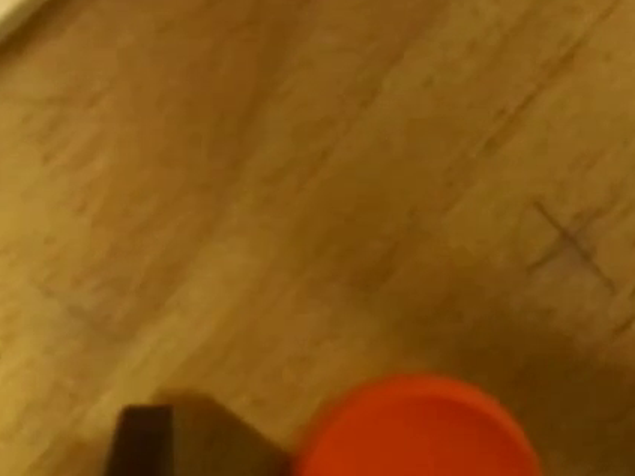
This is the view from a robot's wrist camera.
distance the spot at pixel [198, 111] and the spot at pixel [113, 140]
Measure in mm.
Roughly 12 mm

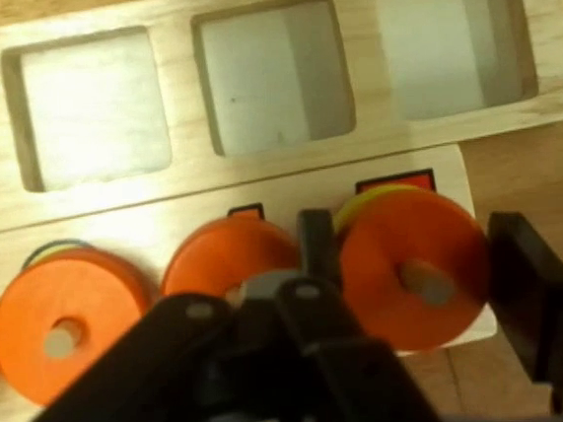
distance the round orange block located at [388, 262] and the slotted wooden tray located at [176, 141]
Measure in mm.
Roughly 65 mm

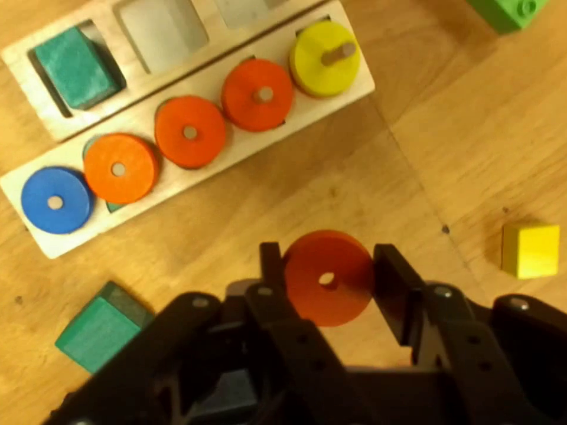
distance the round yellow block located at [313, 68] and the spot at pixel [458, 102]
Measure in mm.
Roughly 103 mm

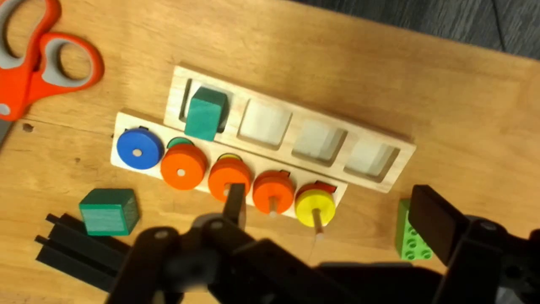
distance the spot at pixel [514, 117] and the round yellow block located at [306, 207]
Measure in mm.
Roughly 200 mm

